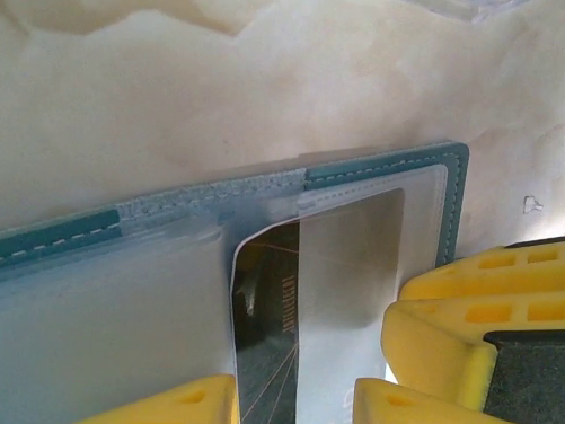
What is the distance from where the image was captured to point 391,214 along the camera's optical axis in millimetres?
120

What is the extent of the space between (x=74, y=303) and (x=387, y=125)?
82mm

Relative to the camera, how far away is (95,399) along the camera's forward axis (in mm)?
90

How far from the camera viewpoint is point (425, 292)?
12.7cm

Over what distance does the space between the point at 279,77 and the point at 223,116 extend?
1.4cm

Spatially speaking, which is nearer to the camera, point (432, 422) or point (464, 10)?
point (432, 422)

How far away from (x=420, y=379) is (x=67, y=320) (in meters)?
0.080

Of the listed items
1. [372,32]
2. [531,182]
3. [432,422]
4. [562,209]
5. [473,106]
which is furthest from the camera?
[562,209]

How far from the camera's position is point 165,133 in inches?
3.31

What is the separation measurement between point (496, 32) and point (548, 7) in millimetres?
24

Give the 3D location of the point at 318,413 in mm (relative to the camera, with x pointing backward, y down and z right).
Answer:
(-129, 60, 11)

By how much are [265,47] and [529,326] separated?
76mm

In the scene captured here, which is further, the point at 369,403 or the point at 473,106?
the point at 473,106

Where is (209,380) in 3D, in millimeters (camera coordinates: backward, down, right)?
(-85, 33, -14)

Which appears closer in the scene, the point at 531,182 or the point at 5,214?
the point at 5,214

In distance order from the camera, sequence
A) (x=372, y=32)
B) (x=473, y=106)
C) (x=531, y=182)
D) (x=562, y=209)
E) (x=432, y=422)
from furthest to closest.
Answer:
(x=562, y=209)
(x=531, y=182)
(x=473, y=106)
(x=372, y=32)
(x=432, y=422)

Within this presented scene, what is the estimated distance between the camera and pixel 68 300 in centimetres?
8.2

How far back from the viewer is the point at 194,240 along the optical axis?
0.092 metres

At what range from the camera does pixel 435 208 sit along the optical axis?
0.129m

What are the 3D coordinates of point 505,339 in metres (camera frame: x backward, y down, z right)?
(-0.083, 0.025, 0.043)

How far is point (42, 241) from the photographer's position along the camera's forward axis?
0.252 feet

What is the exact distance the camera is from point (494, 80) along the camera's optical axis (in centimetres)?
13.1

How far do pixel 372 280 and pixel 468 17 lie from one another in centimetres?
7.4
